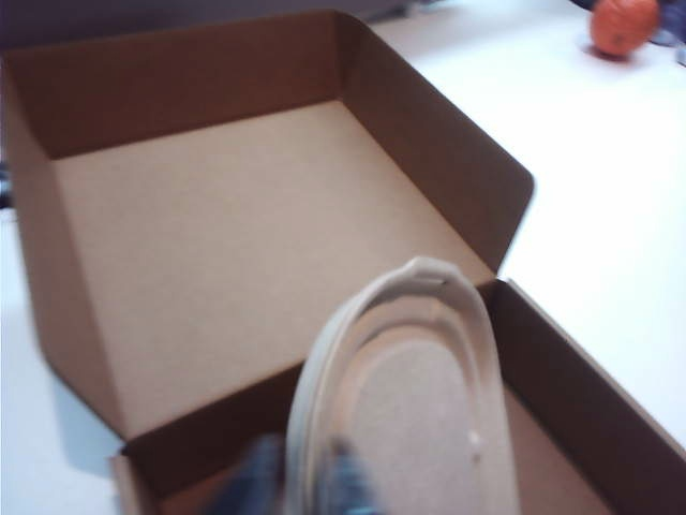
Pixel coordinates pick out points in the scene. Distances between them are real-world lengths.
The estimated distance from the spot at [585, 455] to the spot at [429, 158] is 187 millimetres.
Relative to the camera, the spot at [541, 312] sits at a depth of 259 millimetres.
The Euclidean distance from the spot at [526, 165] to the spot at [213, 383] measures 359 millimetres.
